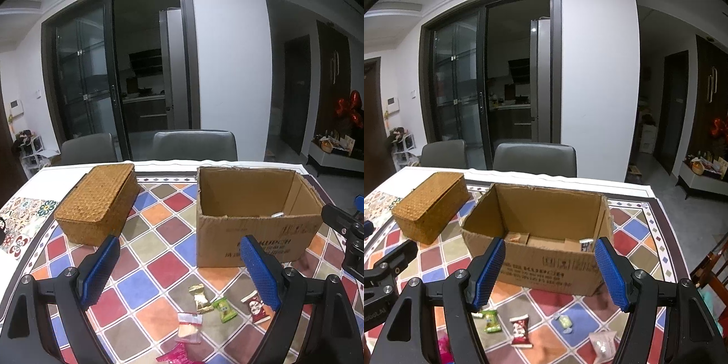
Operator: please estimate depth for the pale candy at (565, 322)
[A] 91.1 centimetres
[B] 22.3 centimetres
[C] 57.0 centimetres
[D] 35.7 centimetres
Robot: B
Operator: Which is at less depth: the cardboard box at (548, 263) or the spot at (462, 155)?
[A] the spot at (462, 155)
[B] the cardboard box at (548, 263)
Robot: B
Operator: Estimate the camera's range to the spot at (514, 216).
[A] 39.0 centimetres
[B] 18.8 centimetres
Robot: A
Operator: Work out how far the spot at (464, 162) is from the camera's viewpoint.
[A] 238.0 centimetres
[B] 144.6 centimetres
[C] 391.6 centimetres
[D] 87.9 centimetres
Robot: D
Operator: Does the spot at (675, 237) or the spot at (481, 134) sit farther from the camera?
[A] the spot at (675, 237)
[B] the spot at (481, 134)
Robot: B
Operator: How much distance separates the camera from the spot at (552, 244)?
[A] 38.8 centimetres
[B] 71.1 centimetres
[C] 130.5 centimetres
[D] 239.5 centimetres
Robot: A
